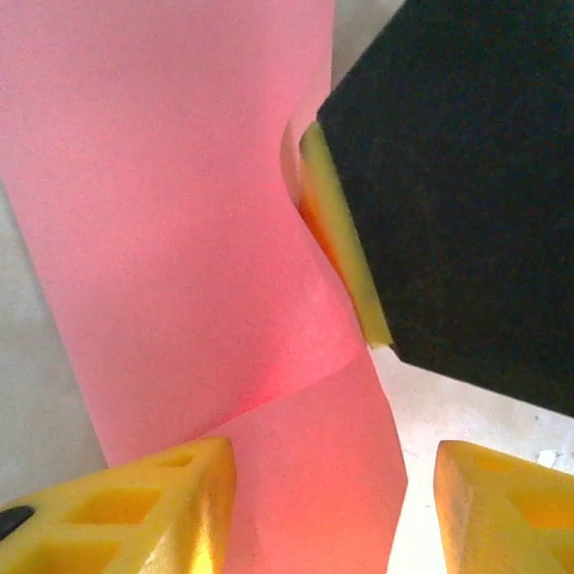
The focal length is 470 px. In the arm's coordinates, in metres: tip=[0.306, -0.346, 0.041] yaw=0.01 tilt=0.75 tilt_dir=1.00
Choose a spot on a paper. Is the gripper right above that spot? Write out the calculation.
Paper: pixel (133, 118)
Where the gripper would land: (289, 444)
Offset right in the image ≈ -0.041 m
Offset up in the image ≈ 0.074 m
Image right, in the arm's axes = (cos(yaw), sin(yaw)) = (cos(0.01), sin(0.01)) = (1.000, 0.010)
Image up, in the arm's axes = (-sin(yaw), cos(yaw)) = (-0.010, 1.000)
Move = offset right * image right + offset up * image up = -0.041 * (1.000, 0.010) + 0.074 * (-0.010, 1.000) = (-0.042, 0.074) m
Target = tip + move = (0.306, -0.346) + (-0.042, 0.074) = (0.264, -0.272) m
Length of the move = sqrt((-0.042)^2 + 0.074^2) = 0.085 m
Lined up (within 0.02 m)? 0.085 >= 0.02, so no
